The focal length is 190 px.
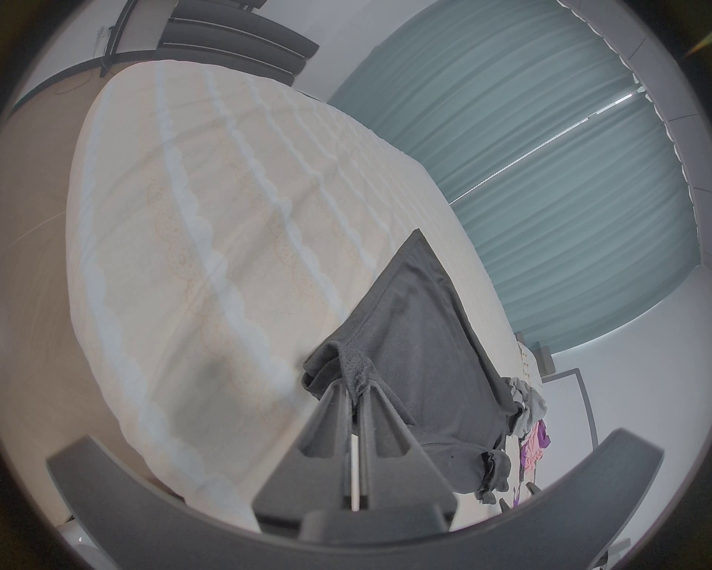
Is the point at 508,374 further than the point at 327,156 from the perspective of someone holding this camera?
Yes

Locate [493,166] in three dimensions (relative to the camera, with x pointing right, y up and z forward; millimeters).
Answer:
(1026, 884, 1097)

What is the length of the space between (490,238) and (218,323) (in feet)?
5.65

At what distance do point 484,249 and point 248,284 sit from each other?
170.3cm

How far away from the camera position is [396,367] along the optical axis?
17.8 cm

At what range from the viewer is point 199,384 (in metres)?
0.08

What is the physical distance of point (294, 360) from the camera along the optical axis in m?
0.12

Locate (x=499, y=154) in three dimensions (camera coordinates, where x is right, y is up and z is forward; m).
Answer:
(1.059, 0.963, 1.035)

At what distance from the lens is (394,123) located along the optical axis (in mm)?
1342

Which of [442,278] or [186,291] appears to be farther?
[442,278]

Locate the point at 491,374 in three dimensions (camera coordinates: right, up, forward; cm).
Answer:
(30.8, -20.4, 35.5)

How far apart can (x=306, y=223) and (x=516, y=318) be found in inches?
76.96

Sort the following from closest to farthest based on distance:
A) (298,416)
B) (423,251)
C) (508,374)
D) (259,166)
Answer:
(298,416) → (259,166) → (423,251) → (508,374)

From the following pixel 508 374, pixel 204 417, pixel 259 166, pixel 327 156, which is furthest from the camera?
pixel 508 374

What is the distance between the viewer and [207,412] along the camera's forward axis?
0.245 feet

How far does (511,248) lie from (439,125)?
1132mm

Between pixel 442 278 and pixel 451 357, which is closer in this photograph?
pixel 451 357

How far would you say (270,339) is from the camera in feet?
0.38

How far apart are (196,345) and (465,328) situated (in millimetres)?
415

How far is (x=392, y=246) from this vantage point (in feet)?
0.91

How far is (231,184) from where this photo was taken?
0.13 metres

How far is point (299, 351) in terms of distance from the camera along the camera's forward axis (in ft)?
0.42

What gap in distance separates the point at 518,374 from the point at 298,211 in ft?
3.95
